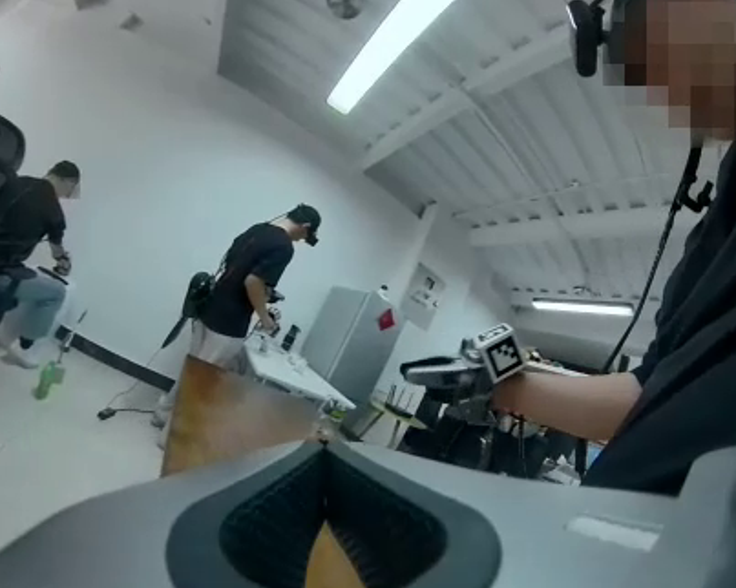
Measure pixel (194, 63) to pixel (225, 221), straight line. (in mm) Best guess: 1628 mm.
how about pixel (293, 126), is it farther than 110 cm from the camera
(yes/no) yes
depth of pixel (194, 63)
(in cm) About 179.7 cm.
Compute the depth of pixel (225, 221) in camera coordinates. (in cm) Depth: 206.2 cm.
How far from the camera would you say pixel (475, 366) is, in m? 0.420 m.
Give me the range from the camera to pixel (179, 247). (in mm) The depth is 1873 mm.
